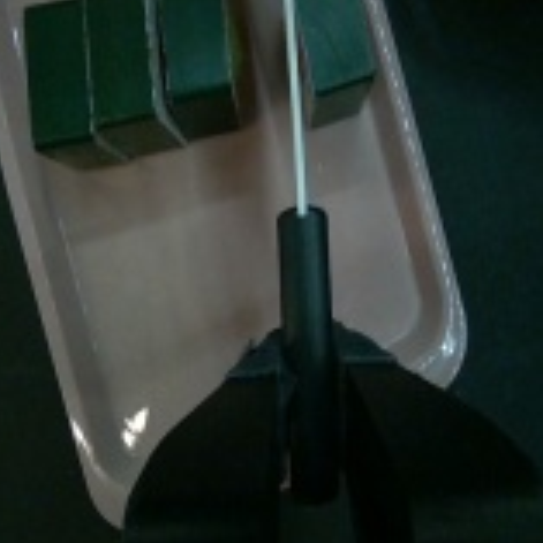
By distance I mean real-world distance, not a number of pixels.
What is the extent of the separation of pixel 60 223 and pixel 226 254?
6.8cm

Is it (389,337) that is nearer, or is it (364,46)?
(364,46)

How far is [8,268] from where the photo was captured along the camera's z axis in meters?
0.23

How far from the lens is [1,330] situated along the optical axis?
0.22 metres

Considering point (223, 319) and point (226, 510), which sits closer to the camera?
point (226, 510)

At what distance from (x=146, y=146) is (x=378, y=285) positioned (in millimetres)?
99

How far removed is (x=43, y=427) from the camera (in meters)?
0.22

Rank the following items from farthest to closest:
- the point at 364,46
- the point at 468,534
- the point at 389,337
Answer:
the point at 389,337
the point at 364,46
the point at 468,534

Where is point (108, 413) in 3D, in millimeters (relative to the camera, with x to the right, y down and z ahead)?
(-64, 42, 214)

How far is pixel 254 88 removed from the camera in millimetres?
220

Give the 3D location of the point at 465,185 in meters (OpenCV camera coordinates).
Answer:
(0.077, -0.026, 0.215)

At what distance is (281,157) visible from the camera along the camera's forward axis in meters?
0.22

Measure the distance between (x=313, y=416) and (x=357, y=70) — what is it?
93 millimetres

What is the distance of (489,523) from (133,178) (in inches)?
7.09

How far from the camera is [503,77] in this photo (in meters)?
0.22

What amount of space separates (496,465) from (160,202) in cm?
16.8

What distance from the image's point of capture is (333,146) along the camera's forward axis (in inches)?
8.64

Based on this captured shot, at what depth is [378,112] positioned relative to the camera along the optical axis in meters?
0.22

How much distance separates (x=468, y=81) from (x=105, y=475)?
0.605 ft

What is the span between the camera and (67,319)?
21.0 cm

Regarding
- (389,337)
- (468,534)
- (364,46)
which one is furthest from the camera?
(389,337)

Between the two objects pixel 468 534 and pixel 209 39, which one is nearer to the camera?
pixel 468 534

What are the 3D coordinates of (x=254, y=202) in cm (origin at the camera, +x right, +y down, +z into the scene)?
(-0.7, -2.1, 21.8)
